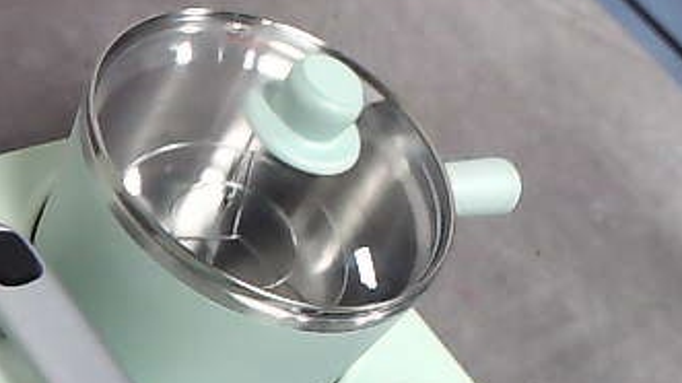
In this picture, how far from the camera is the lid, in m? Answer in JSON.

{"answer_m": 0.384}

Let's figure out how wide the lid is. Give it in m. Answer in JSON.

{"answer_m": 0.104}

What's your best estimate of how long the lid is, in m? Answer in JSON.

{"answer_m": 0.152}

